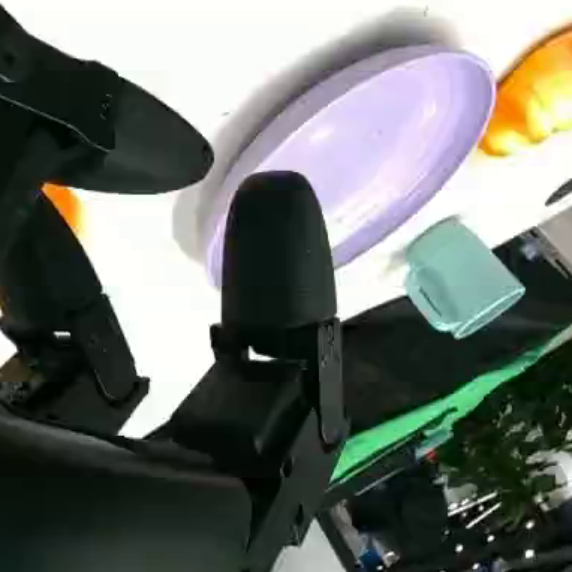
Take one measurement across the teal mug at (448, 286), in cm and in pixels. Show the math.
Real span ≈ 8.5 cm
Endpoints: (420, 313), (489, 248)
Span in the image = sqrt((489 - 420)^2 + (313 - 248)^2) = 95 px
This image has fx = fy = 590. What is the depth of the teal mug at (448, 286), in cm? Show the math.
Depth = focal length * real span / span in the image = 590 * 8.5 / 95 = 52.8 cm
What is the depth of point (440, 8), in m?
0.277
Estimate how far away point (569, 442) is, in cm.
343.5
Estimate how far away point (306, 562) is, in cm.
178.1
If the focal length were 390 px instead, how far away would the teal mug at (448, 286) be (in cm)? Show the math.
Depth = focal length * real span / span in the image = 390 * 8.5 / 95 = 34.9 cm
